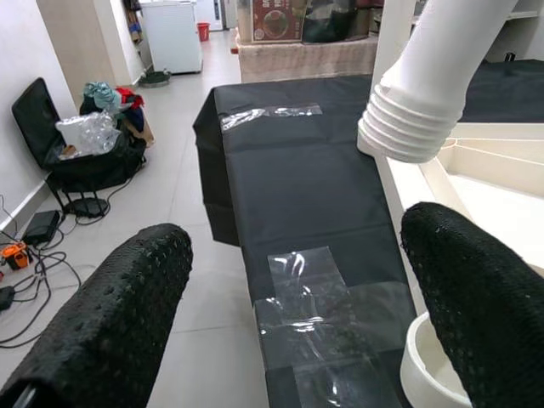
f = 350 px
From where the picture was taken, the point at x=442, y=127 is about 18.1 centimetres away.
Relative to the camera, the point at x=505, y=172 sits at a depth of 36.5 centimetres.
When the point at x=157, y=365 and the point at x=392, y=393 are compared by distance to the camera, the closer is the point at x=157, y=365.
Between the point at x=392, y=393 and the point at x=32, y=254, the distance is 148.7 centimetres.
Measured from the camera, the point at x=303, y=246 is 30.6 centimetres away.
